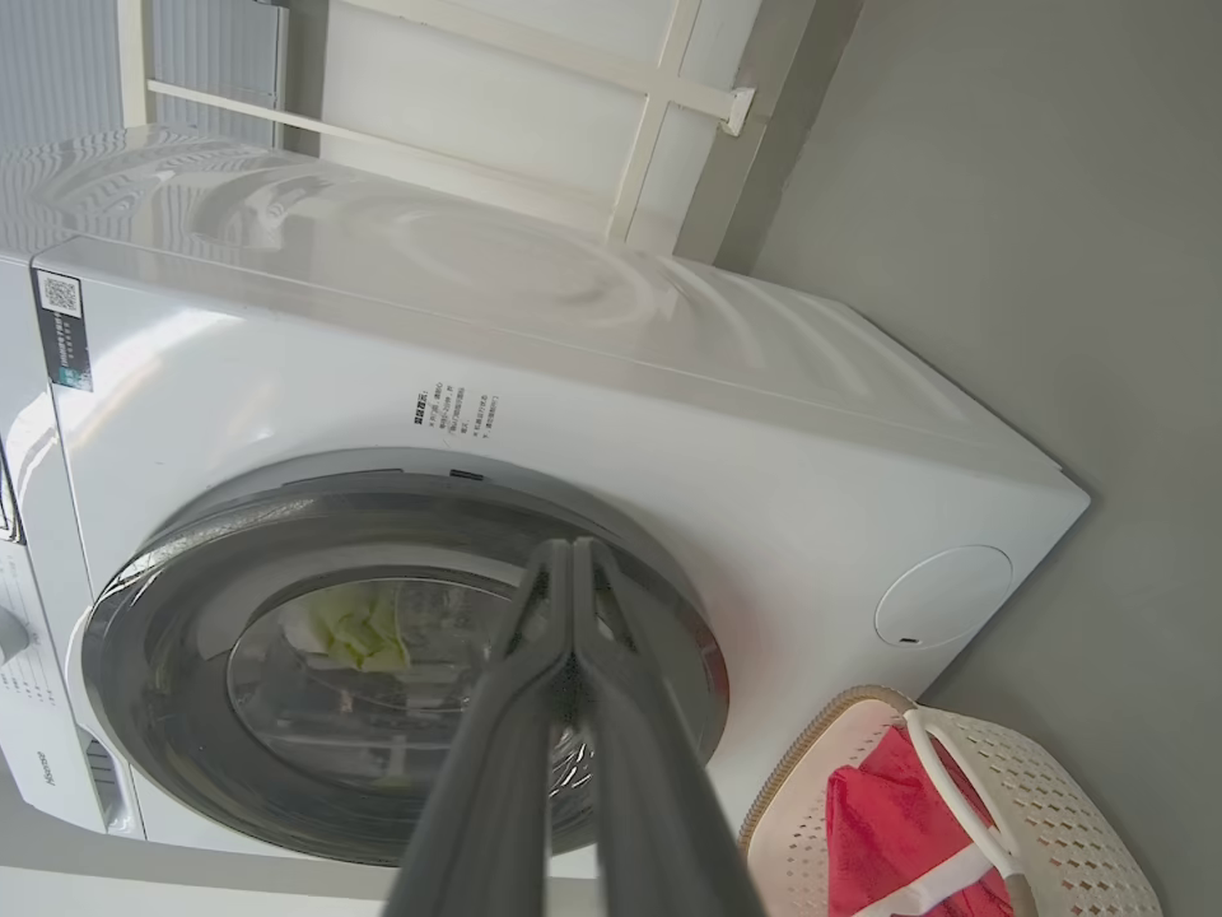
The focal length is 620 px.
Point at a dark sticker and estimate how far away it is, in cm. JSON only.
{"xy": [63, 333], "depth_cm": 31.8}
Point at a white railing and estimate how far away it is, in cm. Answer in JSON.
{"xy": [657, 80], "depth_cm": 90.4}
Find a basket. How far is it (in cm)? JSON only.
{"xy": [1058, 855], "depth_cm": 32.1}
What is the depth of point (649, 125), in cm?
93.0
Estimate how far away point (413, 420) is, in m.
0.349
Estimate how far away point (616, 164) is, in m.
0.982
